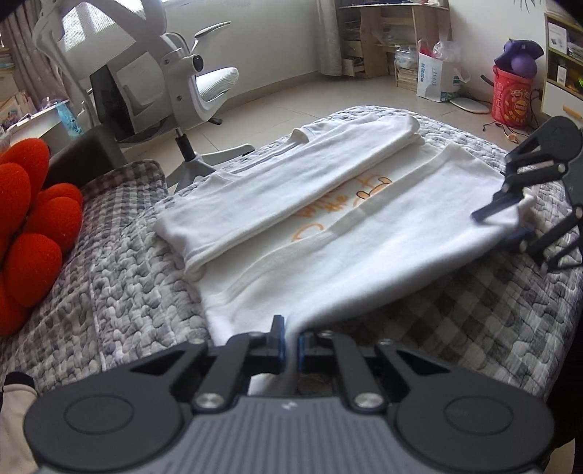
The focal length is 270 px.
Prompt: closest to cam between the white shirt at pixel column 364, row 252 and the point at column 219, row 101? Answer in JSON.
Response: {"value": "white shirt at pixel column 364, row 252"}

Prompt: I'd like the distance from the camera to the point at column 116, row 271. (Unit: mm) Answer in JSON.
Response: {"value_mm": 290}

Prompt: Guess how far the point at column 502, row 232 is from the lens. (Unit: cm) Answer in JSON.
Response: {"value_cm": 19}

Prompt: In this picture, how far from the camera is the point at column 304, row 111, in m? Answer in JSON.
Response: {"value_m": 1.58}

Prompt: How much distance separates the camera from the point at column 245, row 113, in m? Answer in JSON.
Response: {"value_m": 1.79}

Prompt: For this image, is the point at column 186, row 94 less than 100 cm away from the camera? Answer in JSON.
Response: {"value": true}

